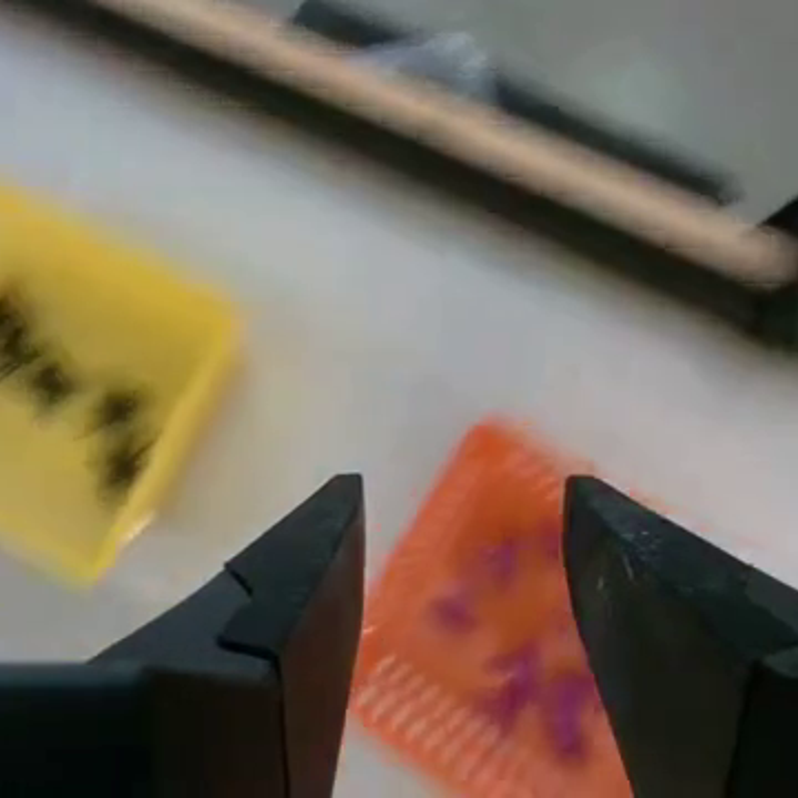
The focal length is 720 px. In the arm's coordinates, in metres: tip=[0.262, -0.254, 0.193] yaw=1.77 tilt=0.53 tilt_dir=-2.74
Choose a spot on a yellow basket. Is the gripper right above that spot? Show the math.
Yellow basket: pixel (9, 355)
Where the gripper would land: (493, 512)
Offset right in the picture ≈ -0.211 m
Offset up in the picture ≈ 0.067 m
Picture right, in the arm's axes = (cos(yaw), sin(yaw)) = (cos(1.77), sin(1.77)) = (-0.198, 0.980)
Picture up, in the arm's axes = (-sin(yaw), cos(yaw)) = (-0.980, -0.198)
Move = offset right × picture right + offset up × picture up = -0.211 × (-0.198, 0.980) + 0.067 × (-0.980, -0.198) = (-0.024, -0.220) m
Target = tip + move = (0.262, -0.254) + (-0.024, -0.220) = (0.238, -0.474) m
Distance to move = √((-0.024)² + (-0.220)²) = 0.221 m
Lined up (within 0.02 m)? 0.221 ≥ 0.02, so no
